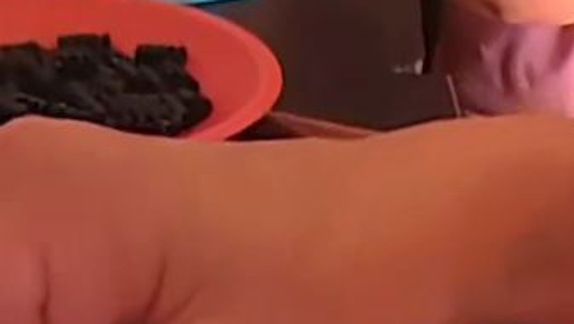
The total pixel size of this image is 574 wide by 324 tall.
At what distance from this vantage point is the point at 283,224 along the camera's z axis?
6.64 inches

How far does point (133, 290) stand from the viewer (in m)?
0.16

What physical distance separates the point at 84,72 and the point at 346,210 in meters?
0.29

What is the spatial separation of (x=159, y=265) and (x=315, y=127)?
30.2cm

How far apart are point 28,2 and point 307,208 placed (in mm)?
358

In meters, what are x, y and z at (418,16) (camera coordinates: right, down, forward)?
(0.092, -0.102, 0.752)

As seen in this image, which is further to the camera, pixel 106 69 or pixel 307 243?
pixel 106 69

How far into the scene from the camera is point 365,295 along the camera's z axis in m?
0.18

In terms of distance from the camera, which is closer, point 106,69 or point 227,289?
point 227,289

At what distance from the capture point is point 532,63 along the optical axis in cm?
81.0

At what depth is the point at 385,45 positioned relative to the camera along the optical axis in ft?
2.52

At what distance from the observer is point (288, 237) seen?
169 mm

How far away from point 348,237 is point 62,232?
0.05 meters

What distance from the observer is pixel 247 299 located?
16.3 cm

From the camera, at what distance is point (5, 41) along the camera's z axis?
489 millimetres

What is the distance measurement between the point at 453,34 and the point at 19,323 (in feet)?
2.60

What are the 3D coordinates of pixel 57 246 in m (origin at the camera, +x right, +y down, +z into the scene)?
(-0.033, 0.012, 0.153)

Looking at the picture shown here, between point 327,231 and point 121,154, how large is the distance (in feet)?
0.12

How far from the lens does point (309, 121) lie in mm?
454

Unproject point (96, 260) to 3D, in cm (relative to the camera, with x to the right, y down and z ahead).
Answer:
(-2.8, 1.4, 15.6)
